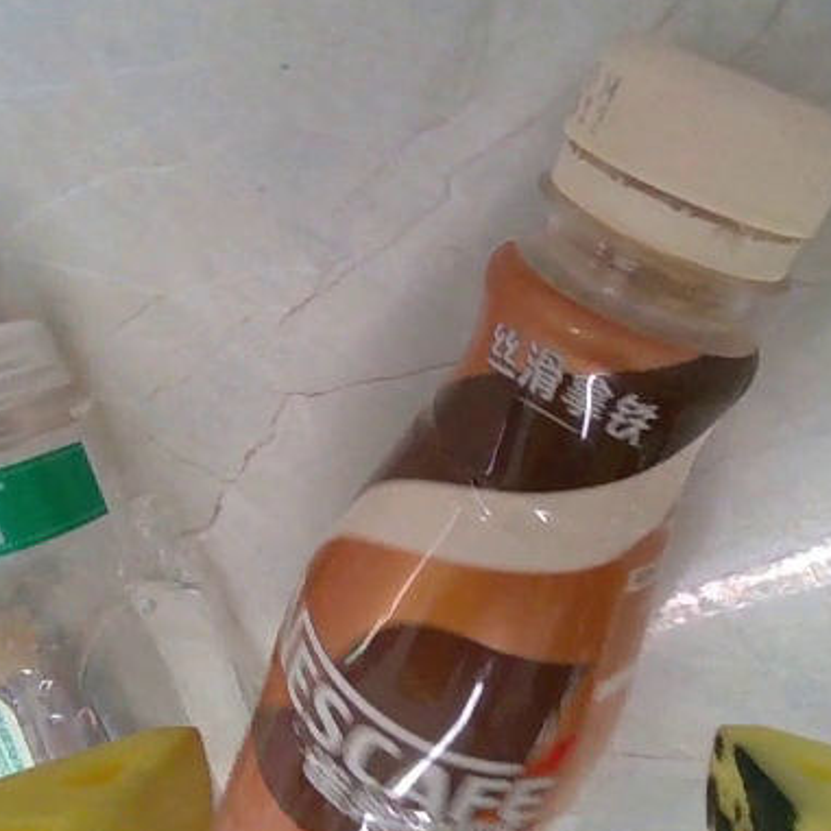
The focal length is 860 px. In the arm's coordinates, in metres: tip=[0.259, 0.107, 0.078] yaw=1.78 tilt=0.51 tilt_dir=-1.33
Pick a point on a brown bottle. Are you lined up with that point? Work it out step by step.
Brown bottle: at (474, 579)
Where the gripper would land: (518, 683)
Error right in the image ≈ -0.008 m
Error up in the image ≈ 0.012 m
Image right, in the arm's axes = (cos(yaw), sin(yaw)) = (cos(1.78), sin(1.78)) = (-0.208, 0.978)
Image up, in the arm's axes = (-sin(yaw), cos(yaw)) = (-0.978, -0.208)
Move = error right × image right + error up × image up = -0.008 × (-0.208, 0.978) + 0.012 × (-0.978, -0.208) = (-0.010, -0.010) m
New position = tip + move = (0.259, 0.107) + (-0.010, -0.010) = (0.249, 0.097) m
Length of the move = √((-0.010)² + (-0.010)²) = 0.014 m
Lined up (within 0.02 m)? 0.014 < 0.02, so yes
